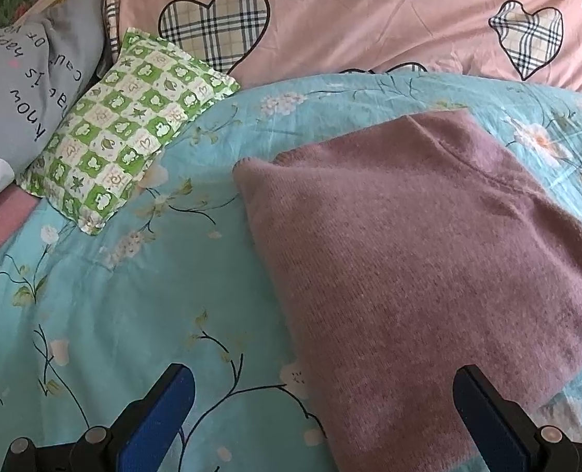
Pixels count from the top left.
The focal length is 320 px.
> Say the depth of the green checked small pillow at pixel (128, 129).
0.424m.
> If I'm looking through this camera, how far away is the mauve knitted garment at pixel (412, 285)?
0.154m.
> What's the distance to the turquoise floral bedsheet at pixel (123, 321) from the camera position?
0.240m.
